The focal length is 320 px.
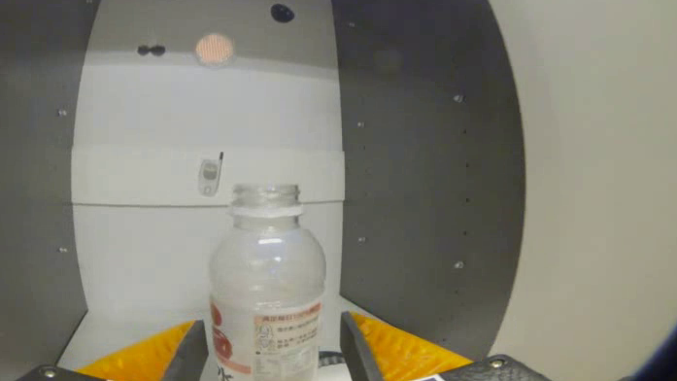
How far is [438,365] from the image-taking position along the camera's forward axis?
0.354ft

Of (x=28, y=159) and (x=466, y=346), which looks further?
(x=466, y=346)

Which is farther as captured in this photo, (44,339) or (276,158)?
(276,158)

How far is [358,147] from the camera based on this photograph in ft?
1.366

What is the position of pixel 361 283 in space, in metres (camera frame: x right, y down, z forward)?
(0.037, 0.145, 0.413)

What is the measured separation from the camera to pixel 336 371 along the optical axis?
0.269m

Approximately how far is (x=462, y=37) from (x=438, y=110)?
0.084 metres

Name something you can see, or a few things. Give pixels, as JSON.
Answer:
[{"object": "clear plastic bottle", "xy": [266, 307]}, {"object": "pale cabinet door", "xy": [614, 142]}]

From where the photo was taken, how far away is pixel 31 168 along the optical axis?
0.161m

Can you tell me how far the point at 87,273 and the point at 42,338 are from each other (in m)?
0.151

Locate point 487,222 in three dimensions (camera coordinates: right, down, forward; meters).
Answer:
(0.128, 0.033, 0.243)

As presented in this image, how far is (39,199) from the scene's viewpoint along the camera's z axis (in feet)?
0.579

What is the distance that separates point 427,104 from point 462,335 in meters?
0.258

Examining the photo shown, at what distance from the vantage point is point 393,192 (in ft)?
1.170

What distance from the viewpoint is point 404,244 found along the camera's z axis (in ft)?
1.120

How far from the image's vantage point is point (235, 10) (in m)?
0.355

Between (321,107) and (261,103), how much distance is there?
3.59 inches

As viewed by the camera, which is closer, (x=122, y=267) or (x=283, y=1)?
(x=122, y=267)
